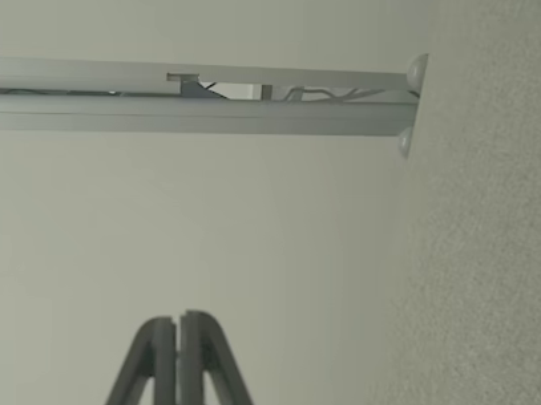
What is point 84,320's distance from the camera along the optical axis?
0.771 metres

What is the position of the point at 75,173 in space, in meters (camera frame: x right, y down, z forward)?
(-0.216, -0.031, 0.705)

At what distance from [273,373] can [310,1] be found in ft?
1.467

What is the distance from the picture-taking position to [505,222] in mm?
307

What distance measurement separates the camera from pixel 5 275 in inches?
28.82

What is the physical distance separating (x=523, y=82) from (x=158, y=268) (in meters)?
0.531

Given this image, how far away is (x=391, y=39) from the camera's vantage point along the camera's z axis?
711mm

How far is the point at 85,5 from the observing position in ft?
2.149

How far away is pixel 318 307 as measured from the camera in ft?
2.640

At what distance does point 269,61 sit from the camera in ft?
2.284

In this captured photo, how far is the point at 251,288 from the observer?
0.787m

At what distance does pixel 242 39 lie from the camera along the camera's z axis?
2.268 ft

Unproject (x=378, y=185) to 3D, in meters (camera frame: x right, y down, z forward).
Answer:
(0.116, -0.018, 0.758)

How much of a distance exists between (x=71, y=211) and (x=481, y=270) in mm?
513

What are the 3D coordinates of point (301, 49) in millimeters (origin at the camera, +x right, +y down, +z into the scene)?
(30, -158, 703)

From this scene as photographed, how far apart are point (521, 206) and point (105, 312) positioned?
58.0 cm
